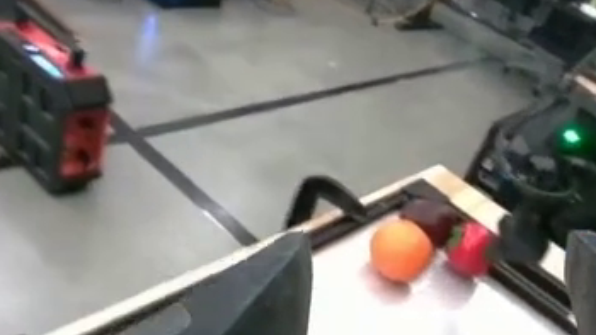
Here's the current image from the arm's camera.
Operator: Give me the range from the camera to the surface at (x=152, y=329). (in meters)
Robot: about 0.07 m
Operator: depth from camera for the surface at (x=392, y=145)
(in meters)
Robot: about 2.88 m
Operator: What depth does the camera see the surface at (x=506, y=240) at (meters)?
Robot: about 0.55 m
